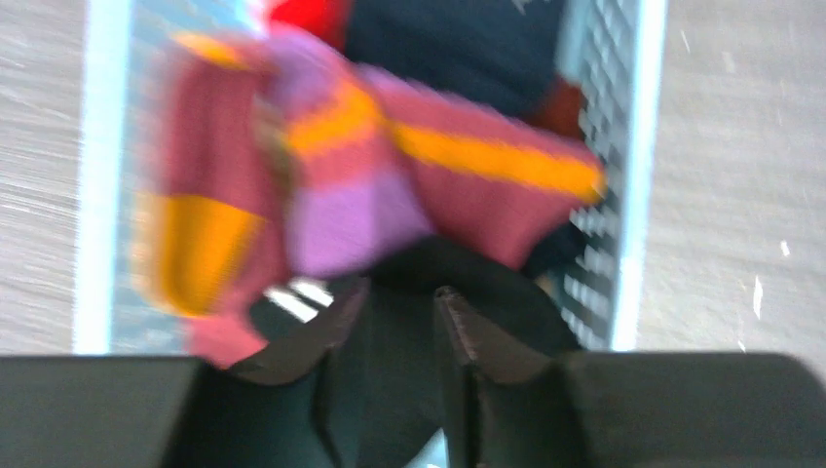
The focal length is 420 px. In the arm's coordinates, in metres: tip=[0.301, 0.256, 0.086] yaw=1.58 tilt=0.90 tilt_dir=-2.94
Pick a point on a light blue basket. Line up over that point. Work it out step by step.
Light blue basket: at (615, 28)
Going straight down, the gripper lands at: (399, 290)
Error right in the image ≈ 0.074 m
Error up in the image ≈ 0.090 m
Image right, in the arm's axes = (cos(yaw), sin(yaw)) = (cos(1.58), sin(1.58)) = (-0.009, 1.000)
Image up, in the arm's axes = (-sin(yaw), cos(yaw)) = (-1.000, -0.009)
Move = error right × image right + error up × image up = 0.074 × (-0.009, 1.000) + 0.090 × (-1.000, -0.009) = (-0.091, 0.073) m
Target = tip + move = (0.301, 0.256) + (-0.091, 0.073) = (0.210, 0.329) m
Distance to move = √((-0.091)² + 0.073²) = 0.117 m
Lined up before moving (within 0.02 m)? 0.117 ≥ 0.02, so no
